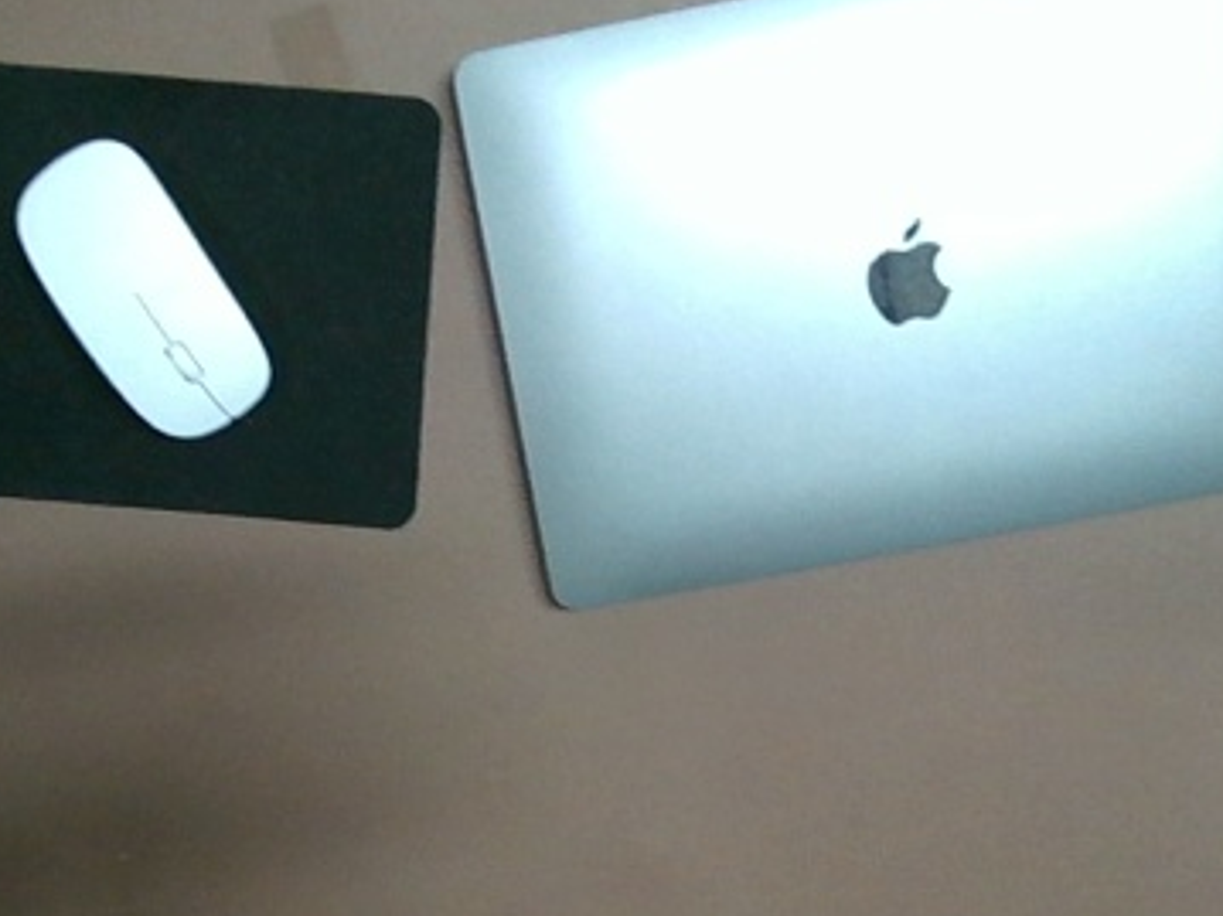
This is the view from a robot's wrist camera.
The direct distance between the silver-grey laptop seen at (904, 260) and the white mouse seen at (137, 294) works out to 28.3cm.
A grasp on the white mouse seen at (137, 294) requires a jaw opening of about 5.5cm.
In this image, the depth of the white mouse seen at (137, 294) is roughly 47.9cm.
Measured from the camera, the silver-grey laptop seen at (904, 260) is 49.1cm away.
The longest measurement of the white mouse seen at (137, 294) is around 11.3cm.
